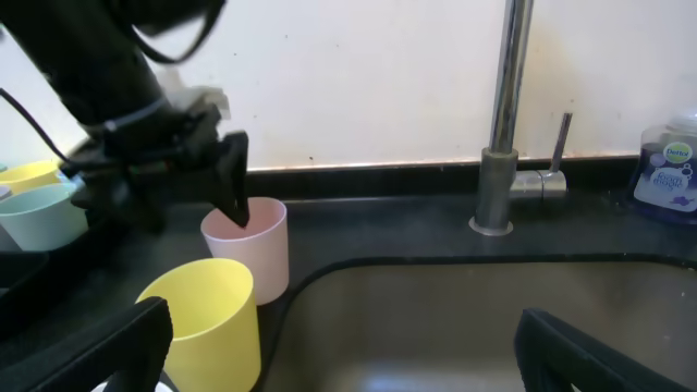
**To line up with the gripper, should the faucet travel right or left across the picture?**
Left.

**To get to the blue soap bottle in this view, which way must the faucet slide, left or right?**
Right.

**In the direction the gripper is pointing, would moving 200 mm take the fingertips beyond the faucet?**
No.

